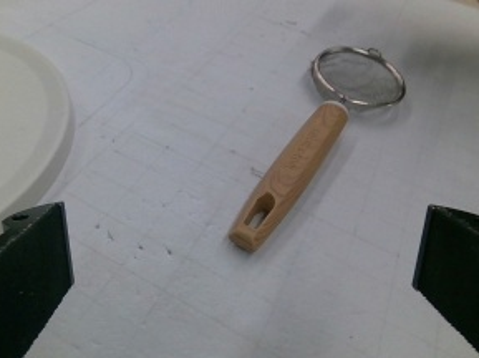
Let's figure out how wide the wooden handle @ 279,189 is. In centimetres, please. ~2.1 cm.
